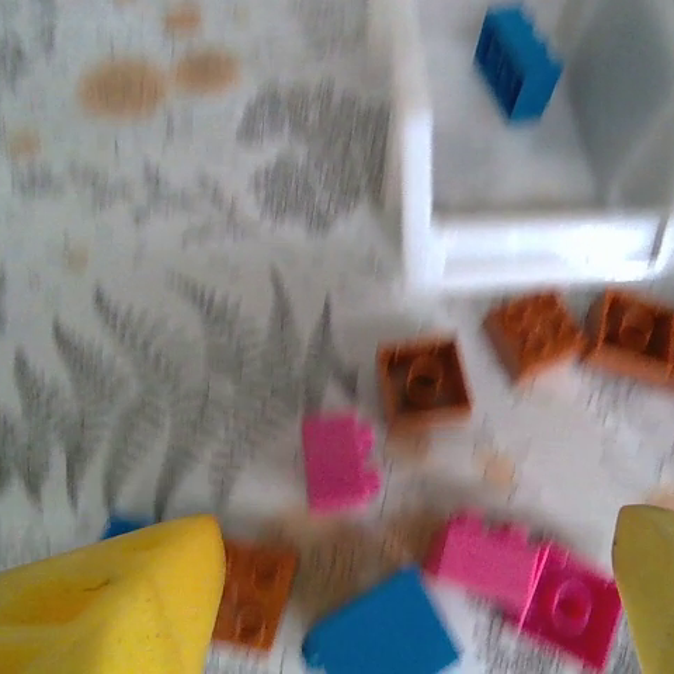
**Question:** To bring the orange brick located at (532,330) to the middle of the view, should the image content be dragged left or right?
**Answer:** Left.

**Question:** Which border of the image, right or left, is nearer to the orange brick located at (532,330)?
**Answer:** Right.

